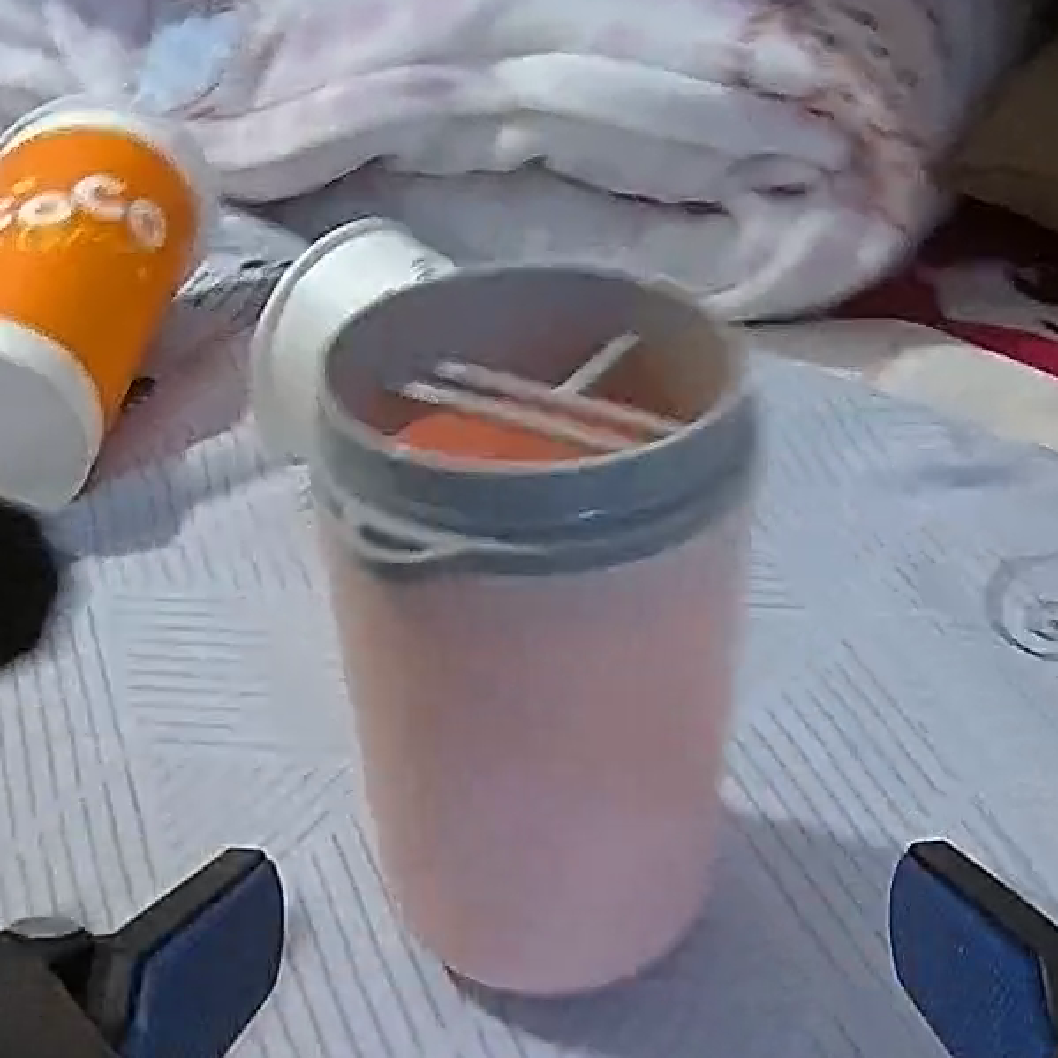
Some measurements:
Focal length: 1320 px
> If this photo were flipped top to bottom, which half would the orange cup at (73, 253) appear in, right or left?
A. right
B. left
B
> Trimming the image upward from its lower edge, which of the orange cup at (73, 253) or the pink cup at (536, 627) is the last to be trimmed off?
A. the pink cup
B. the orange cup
B
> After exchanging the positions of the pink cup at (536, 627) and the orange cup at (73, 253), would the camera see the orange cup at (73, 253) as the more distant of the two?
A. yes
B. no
B
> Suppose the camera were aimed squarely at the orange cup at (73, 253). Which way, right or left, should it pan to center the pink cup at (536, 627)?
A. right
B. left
A
